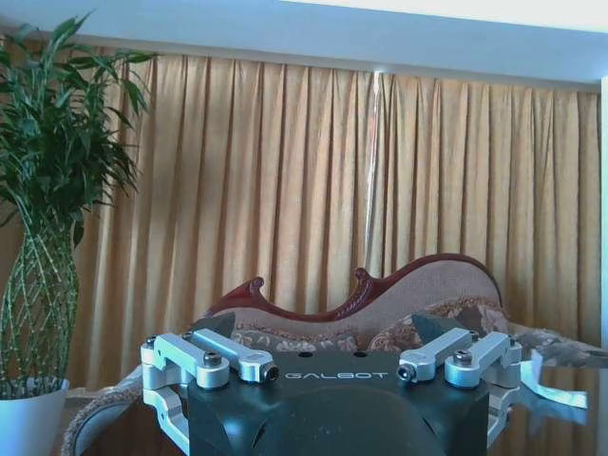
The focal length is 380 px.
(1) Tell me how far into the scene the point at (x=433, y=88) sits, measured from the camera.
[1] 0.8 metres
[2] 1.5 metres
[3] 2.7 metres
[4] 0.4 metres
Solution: [3]
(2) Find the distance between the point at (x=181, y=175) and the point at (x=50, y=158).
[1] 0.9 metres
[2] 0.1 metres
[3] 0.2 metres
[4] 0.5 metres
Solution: [1]
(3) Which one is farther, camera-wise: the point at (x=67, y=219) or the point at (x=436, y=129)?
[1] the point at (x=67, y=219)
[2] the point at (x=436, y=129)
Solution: [2]
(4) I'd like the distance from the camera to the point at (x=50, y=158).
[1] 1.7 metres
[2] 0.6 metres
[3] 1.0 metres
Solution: [1]
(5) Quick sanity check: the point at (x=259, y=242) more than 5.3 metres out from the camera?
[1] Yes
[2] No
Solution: [2]
